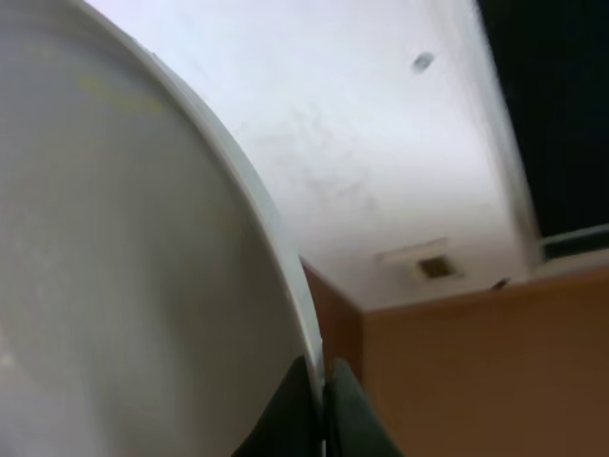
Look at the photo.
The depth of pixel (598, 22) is 0.423 m.
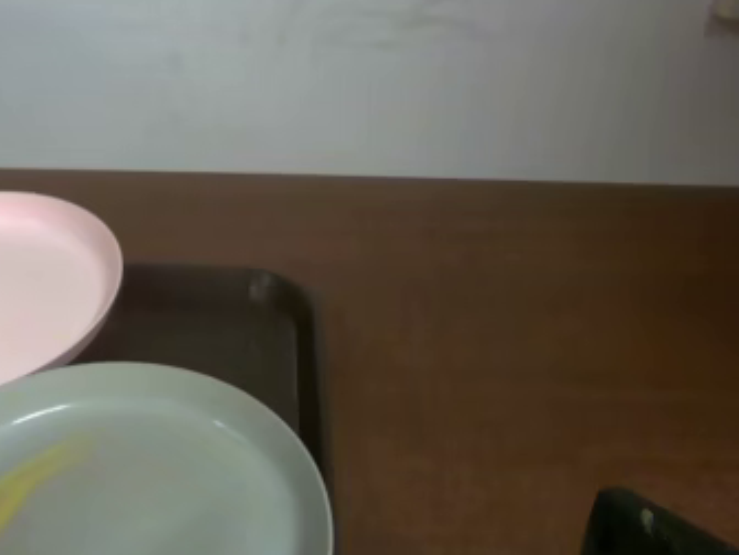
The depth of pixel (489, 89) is 0.610 m.
